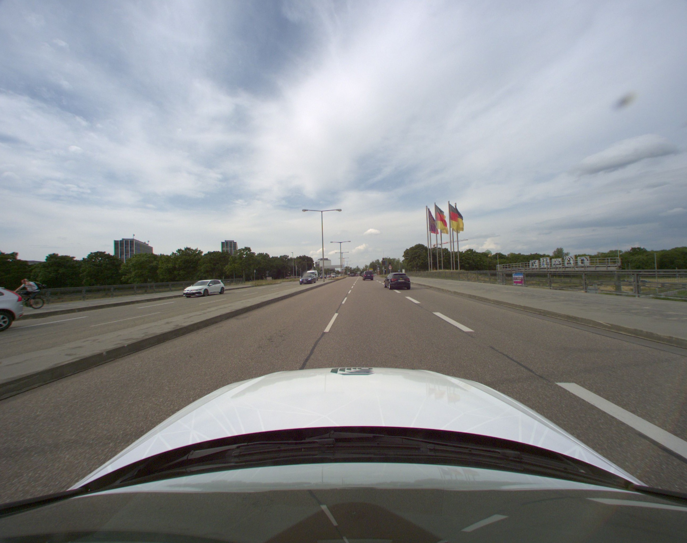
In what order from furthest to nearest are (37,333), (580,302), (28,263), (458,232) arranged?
1. (28,263)
2. (458,232)
3. (580,302)
4. (37,333)

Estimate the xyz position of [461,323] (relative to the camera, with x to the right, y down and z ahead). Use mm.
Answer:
(3200, 1474, 7250)

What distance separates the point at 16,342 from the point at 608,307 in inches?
664

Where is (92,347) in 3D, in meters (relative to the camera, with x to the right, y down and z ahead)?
(-4.57, 1.37, 4.60)

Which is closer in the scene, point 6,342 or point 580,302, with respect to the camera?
point 6,342

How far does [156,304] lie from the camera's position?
685 inches

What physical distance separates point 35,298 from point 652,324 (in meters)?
19.9

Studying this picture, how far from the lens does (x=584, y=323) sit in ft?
22.6

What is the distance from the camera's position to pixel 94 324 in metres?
9.25

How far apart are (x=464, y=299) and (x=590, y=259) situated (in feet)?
132

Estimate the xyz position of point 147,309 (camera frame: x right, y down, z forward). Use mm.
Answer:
(-10850, 2131, 13914)

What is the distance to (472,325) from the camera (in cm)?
687

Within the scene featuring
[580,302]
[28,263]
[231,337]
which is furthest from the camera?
[28,263]

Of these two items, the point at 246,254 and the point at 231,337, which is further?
the point at 246,254

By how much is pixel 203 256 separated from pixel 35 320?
74.4 m

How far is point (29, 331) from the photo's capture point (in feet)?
28.9

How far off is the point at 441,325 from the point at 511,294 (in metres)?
8.31

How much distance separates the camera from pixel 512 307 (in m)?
9.97

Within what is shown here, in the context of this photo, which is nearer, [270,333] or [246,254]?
[270,333]

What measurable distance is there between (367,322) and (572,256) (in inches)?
1924

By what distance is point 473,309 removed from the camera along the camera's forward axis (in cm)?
980

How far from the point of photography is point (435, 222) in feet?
239

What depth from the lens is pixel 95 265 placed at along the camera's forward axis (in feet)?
250
